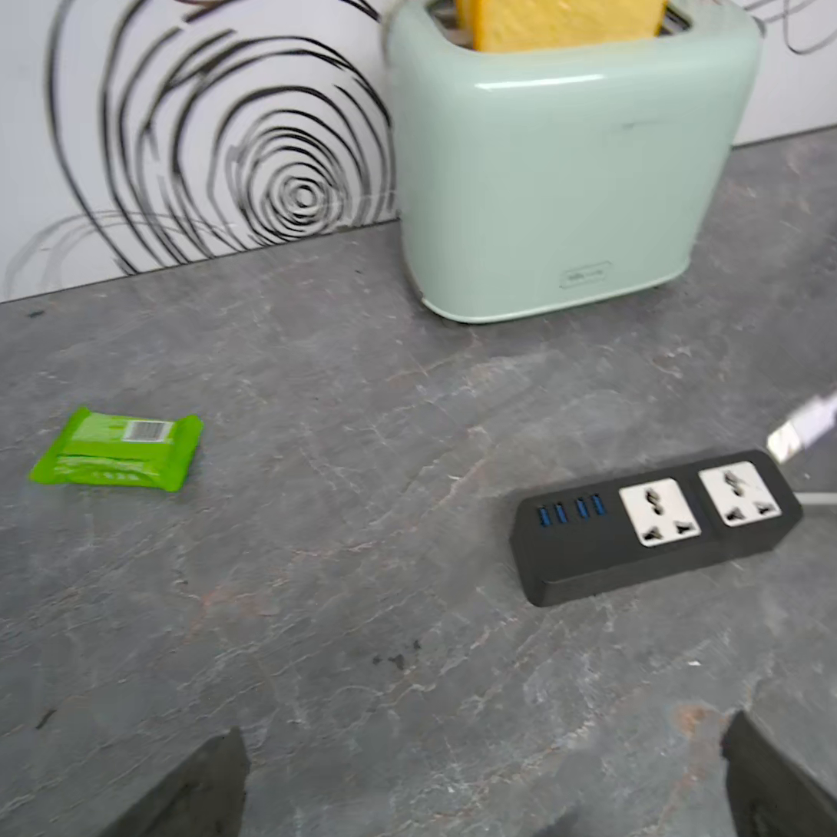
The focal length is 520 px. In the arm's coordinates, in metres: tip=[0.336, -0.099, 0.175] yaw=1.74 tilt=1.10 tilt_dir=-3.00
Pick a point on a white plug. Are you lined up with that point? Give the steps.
White plug: at (662, 516)
Spot straight below the gripper: (463, 821)
Error right in the picture ≈ 0.105 m
Error up in the picture ≈ 0.129 m
Picture right, in the arm's axes = (cos(yaw), sin(yaw)) = (cos(1.74), sin(1.74)) = (-0.168, 0.986)
Picture up, in the arm's axes = (-sin(yaw), cos(yaw)) = (-0.986, -0.168)
Move = error right × picture right + error up × picture up = 0.105 × (-0.168, 0.986) + 0.129 × (-0.986, -0.168) = (-0.145, 0.082) m
Target = tip + move = (0.336, -0.099) + (-0.145, 0.082) = (0.191, -0.017) m
Length of the move = √((-0.145)² + 0.082²) = 0.167 m
Lined up (within 0.02 m)? 0.167 ≥ 0.02, so no
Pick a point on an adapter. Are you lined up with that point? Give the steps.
Adapter: at (600, 535)
Spot straight below the gripper: (463, 821)
Error right in the picture ≈ 0.070 m
Error up in the picture ≈ 0.118 m
Picture right, in the arm's axes = (cos(yaw), sin(yaw)) = (cos(1.74), sin(1.74)) = (-0.168, 0.986)
Picture up, in the arm's axes = (-sin(yaw), cos(yaw)) = (-0.986, -0.168)
Move = error right × picture right + error up × picture up = 0.070 × (-0.168, 0.986) + 0.118 × (-0.986, -0.168) = (-0.128, 0.049) m
Target = tip + move = (0.336, -0.099) + (-0.128, 0.049) = (0.208, -0.050) m
Length of the move = √((-0.128)² + 0.049²) = 0.137 m
Lined up (within 0.02 m)? 0.137 ≥ 0.02, so no
